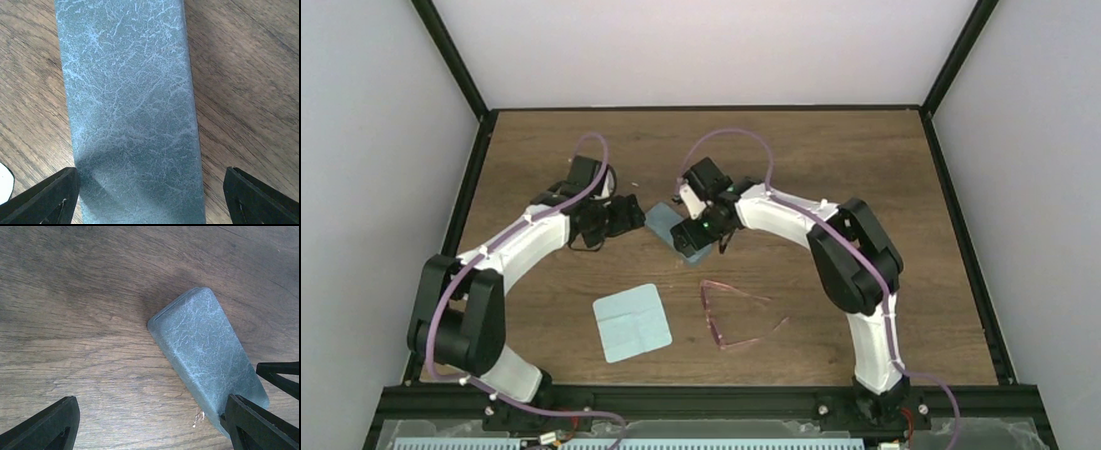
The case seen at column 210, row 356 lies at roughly 16.9 centimetres from the camera.
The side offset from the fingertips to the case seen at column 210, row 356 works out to 5.4 centimetres to the right.
